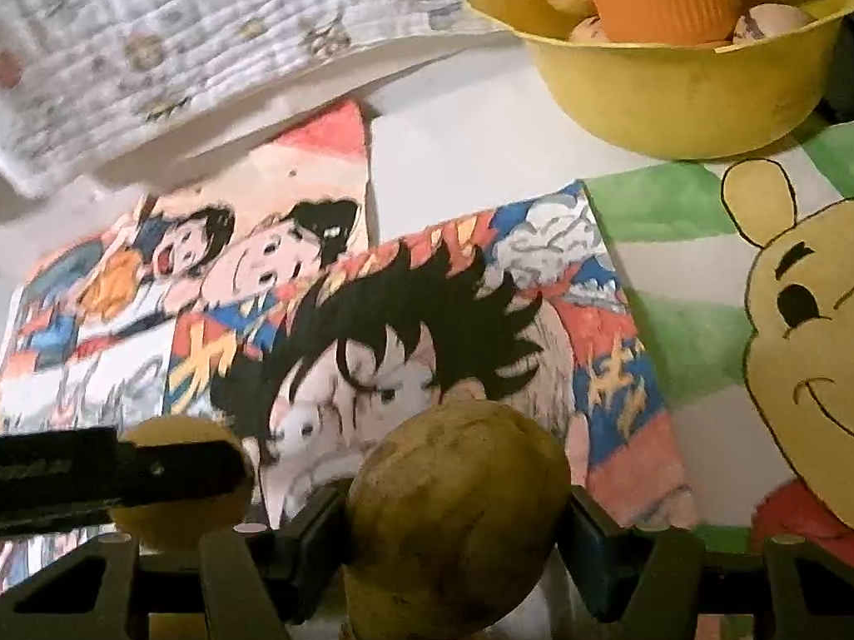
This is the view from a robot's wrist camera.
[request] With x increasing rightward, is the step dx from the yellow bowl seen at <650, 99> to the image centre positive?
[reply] no
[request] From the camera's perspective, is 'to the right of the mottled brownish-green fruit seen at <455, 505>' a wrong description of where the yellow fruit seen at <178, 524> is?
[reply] yes
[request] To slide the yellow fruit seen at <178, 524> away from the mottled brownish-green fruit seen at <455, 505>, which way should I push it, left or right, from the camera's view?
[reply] left
